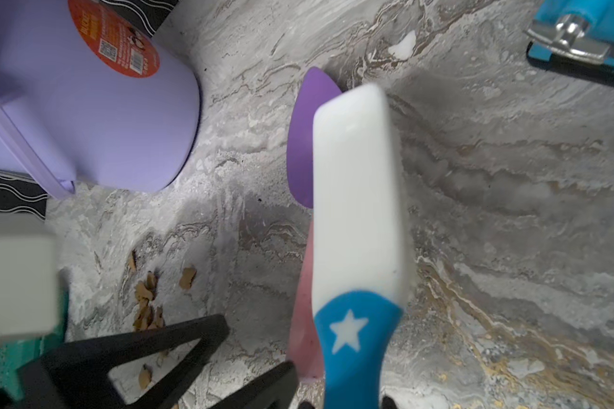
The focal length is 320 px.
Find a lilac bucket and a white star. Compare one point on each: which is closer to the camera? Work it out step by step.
Lilac bucket: at (79, 98), depth: about 27.5 cm
White star: at (347, 329), depth: about 9.3 cm
Comparison: 9.3 < 27.5
Closer to the camera: white star
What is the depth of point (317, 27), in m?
0.286
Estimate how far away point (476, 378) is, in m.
0.173
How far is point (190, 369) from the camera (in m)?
0.190
